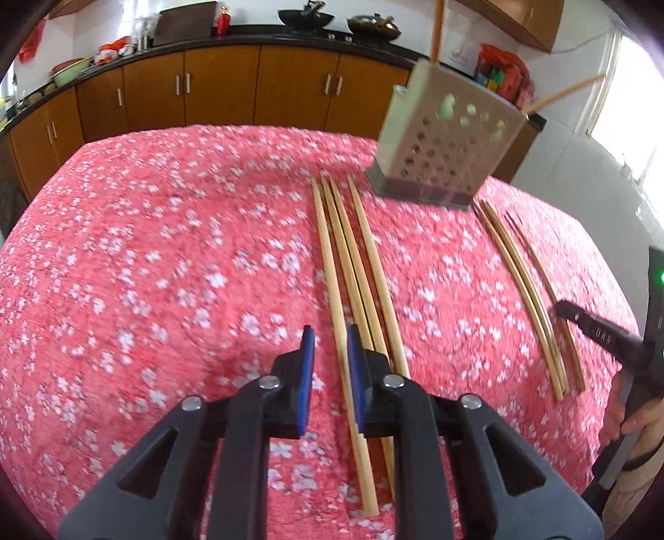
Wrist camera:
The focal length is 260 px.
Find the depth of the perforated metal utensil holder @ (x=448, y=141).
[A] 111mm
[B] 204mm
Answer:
B
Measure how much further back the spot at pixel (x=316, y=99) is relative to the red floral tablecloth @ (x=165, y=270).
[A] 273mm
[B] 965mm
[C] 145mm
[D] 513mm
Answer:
B
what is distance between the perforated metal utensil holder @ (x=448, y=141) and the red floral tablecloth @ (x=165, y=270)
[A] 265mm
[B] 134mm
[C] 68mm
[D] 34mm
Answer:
A
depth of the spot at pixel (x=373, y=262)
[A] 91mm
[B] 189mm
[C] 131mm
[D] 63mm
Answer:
B
